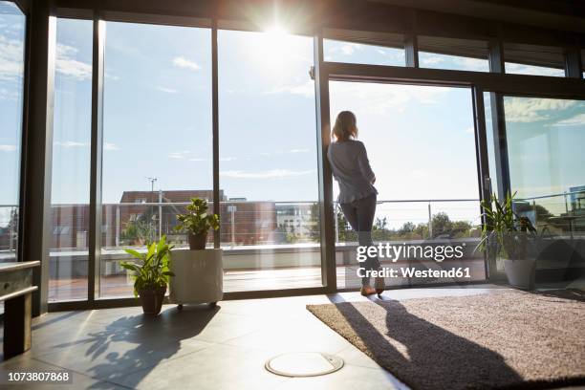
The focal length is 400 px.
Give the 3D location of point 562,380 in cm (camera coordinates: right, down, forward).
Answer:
(91, 63, 134)

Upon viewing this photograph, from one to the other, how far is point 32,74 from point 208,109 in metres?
1.28

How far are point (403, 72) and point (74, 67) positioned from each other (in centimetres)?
283

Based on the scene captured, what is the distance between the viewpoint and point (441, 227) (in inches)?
184

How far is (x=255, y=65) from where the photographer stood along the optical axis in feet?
11.6

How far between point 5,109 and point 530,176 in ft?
14.6

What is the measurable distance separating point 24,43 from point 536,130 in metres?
4.58

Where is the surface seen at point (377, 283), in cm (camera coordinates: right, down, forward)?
(67, 70, 315)

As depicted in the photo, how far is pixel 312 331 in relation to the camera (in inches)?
84.0

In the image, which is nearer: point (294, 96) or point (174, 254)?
point (174, 254)

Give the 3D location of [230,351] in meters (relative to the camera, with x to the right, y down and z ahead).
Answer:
(-0.28, 0.72, 1.82)

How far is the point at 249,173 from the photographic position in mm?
3439

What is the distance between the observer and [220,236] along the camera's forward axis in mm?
3307

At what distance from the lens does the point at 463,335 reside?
192 cm

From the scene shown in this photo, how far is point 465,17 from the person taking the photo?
3975 mm

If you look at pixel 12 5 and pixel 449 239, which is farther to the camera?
pixel 449 239

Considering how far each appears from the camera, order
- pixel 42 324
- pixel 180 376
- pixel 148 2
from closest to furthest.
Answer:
pixel 180 376, pixel 42 324, pixel 148 2

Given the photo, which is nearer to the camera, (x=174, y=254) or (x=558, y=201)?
(x=174, y=254)

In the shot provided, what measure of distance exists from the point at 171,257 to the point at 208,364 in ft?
4.32

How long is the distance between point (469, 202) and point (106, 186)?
3687 millimetres

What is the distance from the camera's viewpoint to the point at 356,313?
8.16 ft

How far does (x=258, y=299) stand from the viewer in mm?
3195

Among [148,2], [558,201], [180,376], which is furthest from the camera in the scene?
[558,201]
